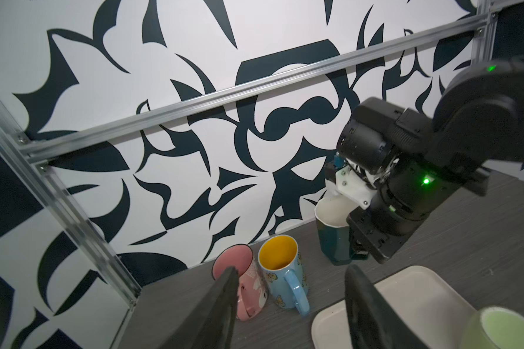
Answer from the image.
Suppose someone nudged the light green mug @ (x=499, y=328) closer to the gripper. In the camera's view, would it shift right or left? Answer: Left.
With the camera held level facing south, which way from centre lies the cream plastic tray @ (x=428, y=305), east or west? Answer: West.
